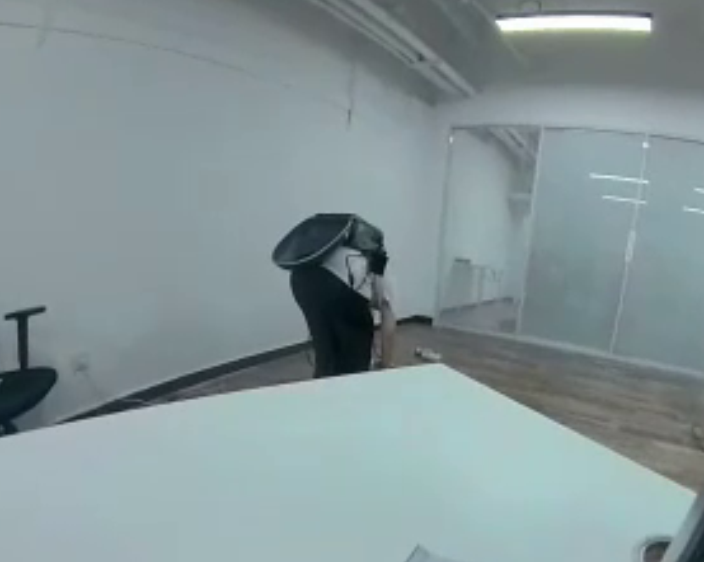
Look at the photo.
Between the spot at pixel [631, 214] and the spot at pixel [410, 209], which is further from where the shot was taken?
Answer:
The spot at pixel [410, 209]
Between the spot at pixel [415, 136] and the spot at pixel [311, 158], which is nearer the lens?
Answer:
The spot at pixel [311, 158]
How far is the spot at pixel [250, 191] from where the picture was taken? Give it in metres.
Answer:
3.09 m
